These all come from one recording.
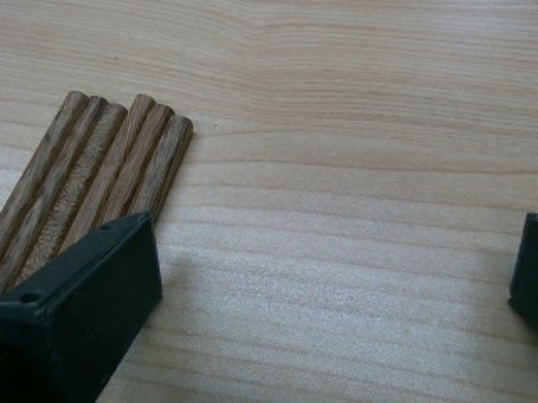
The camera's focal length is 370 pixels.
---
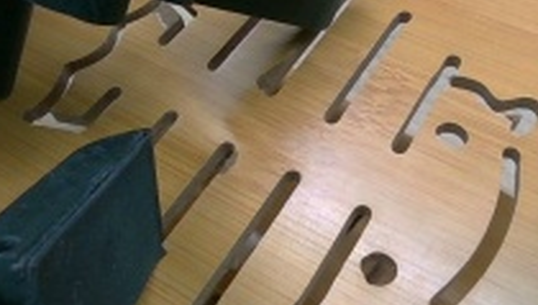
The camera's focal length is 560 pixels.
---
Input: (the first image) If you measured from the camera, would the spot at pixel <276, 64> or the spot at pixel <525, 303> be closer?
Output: spot at pixel <525, 303>
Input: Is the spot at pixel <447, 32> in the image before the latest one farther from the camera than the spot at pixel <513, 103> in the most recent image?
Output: yes
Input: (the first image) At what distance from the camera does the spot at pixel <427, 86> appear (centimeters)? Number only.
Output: 12.4
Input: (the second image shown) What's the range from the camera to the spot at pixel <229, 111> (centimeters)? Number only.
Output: 10.9
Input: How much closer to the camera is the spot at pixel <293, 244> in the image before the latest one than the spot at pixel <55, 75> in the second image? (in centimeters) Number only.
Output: 2.1
